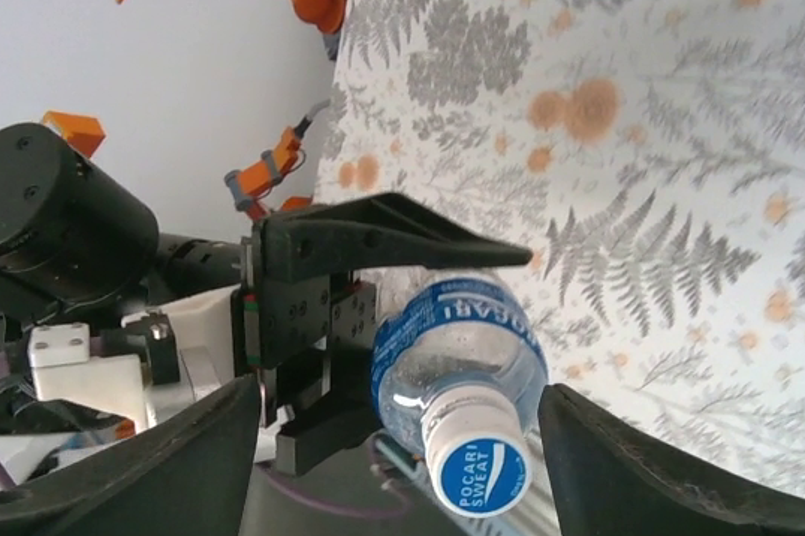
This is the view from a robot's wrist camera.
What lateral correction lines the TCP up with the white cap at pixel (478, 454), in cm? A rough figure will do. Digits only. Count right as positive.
2
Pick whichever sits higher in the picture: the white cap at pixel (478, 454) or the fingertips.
the fingertips
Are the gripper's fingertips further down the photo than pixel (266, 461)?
no
